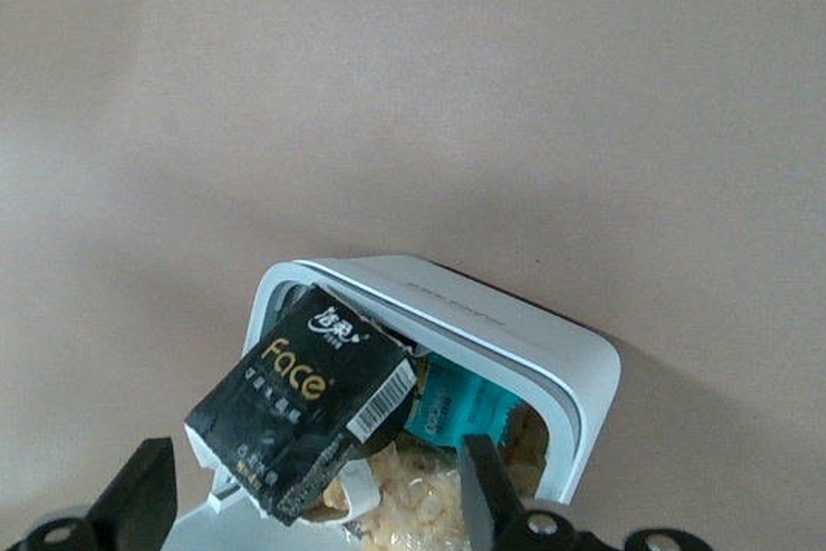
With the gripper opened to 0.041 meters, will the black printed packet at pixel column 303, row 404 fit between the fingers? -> No
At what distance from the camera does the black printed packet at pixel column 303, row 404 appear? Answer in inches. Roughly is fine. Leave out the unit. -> 8
